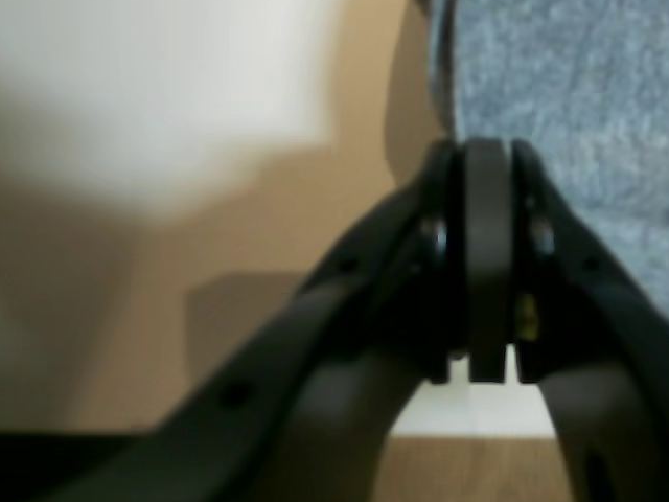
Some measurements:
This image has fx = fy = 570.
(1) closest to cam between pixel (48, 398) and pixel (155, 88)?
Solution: pixel (155, 88)
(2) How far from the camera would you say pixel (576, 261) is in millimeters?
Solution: 80
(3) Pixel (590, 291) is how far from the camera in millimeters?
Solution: 74
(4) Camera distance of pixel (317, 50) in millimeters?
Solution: 155
